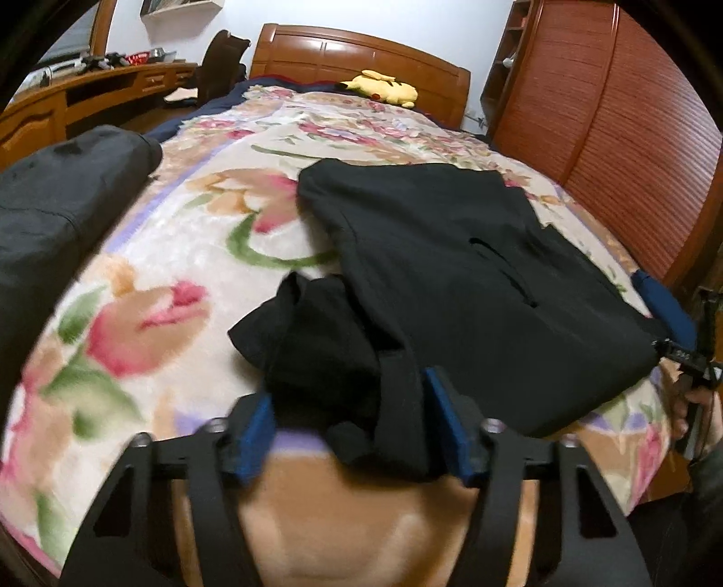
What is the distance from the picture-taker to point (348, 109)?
0.898 metres

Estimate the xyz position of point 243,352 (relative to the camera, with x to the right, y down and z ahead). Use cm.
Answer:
(-4.7, 2.1, 11.0)

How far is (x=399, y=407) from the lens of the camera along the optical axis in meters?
0.099

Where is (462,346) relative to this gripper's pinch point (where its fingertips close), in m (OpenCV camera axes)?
(0.059, -0.011, 0.015)

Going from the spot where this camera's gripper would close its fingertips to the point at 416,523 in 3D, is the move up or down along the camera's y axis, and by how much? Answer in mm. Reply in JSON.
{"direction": "down", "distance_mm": 47}

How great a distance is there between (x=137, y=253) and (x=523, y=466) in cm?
22.7

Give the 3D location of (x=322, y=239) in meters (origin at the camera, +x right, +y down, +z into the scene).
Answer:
(-0.025, -0.049, 0.208)

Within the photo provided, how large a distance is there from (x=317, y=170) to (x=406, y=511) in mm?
284

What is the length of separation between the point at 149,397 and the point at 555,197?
940mm

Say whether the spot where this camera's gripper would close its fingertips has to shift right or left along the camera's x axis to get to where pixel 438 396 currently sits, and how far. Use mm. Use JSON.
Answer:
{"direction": "right", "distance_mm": 30}

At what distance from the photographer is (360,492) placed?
8.6 centimetres

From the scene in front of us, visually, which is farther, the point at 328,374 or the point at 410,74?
the point at 410,74

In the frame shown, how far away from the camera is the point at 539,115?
89.1 centimetres

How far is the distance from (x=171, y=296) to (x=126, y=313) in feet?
0.093

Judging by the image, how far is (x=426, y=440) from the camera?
93 millimetres

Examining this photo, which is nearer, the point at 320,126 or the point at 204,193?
the point at 204,193

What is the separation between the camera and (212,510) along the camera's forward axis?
4.4cm

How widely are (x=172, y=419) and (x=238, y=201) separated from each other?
7.67 inches

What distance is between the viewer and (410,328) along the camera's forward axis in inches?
5.55

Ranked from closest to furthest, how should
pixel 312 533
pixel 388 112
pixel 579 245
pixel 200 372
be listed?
pixel 312 533, pixel 200 372, pixel 579 245, pixel 388 112

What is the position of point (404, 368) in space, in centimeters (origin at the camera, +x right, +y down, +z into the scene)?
(2.0, 2.6, 10.9)

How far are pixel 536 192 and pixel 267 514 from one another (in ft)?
2.952

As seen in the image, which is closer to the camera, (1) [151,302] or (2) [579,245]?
(1) [151,302]

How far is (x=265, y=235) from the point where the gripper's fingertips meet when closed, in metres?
0.126

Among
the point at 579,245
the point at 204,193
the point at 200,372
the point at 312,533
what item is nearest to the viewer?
the point at 312,533

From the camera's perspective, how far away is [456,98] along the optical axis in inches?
51.03

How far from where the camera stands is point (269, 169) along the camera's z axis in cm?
28.7
